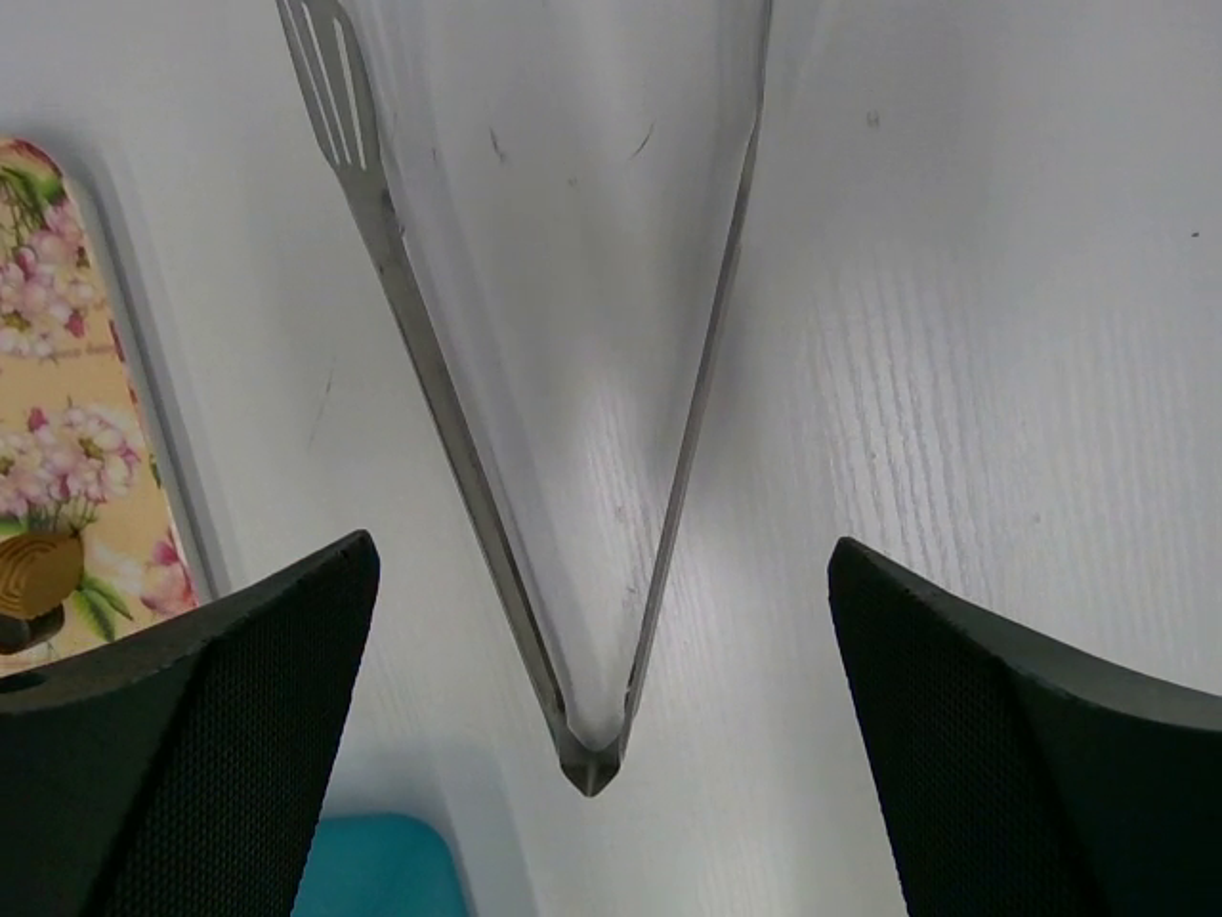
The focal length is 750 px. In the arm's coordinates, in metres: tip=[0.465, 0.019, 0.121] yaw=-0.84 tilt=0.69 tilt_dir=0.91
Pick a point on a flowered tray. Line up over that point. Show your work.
Flowered tray: at (79, 463)
Spot straight below the gripper: (648, 450)
Error right in the image: about -0.211 m
Error up in the image: about -0.012 m
Image right, in the arm's axes = (cos(yaw), sin(yaw)) = (cos(-0.84), sin(-0.84)) = (0.667, -0.745)
Image up, in the arm's axes = (-sin(yaw), cos(yaw)) = (0.745, 0.667)
Move = error right * image right + error up * image up = -0.211 * (0.667, -0.745) + (-0.012) * (0.745, 0.667) = (-0.150, 0.149) m
Goal = tip + move = (0.465, 0.019) + (-0.150, 0.149) = (0.315, 0.168) m
Distance to move = sqrt((-0.150)^2 + 0.149^2) = 0.211 m
Lined up to begin with (within 0.02 m)? 0.211 >= 0.02, so no
